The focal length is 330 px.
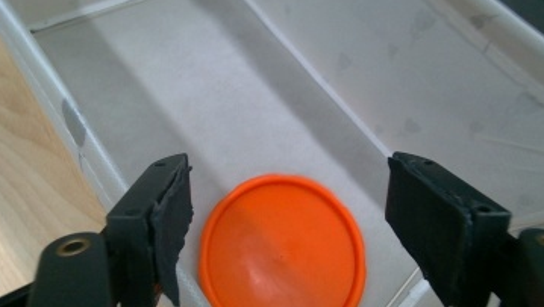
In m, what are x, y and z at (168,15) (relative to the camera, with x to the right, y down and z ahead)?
(-0.126, -0.169, 0.397)

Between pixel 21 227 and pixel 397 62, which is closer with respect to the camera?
pixel 21 227

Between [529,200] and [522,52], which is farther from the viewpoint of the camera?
[529,200]

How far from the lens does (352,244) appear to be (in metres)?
0.320

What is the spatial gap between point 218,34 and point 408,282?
1.131 feet

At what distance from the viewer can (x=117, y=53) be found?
36.0 centimetres

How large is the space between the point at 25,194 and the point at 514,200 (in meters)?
0.432

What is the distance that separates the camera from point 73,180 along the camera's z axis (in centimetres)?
29.5

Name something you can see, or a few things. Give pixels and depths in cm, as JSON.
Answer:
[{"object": "orange disc", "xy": [282, 254], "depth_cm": 30.3}]

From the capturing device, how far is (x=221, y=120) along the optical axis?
353 millimetres

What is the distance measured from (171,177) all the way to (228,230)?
0.226 meters

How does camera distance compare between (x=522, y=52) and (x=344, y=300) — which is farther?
(x=344, y=300)

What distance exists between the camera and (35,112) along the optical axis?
31.3cm

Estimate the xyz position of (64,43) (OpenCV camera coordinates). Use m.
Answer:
(-0.228, -0.121, 0.351)

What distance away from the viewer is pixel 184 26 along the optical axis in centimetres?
39.5

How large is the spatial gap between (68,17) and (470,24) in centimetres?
39.8

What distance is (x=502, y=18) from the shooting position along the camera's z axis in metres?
0.231

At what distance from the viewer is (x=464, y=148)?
31.3 centimetres
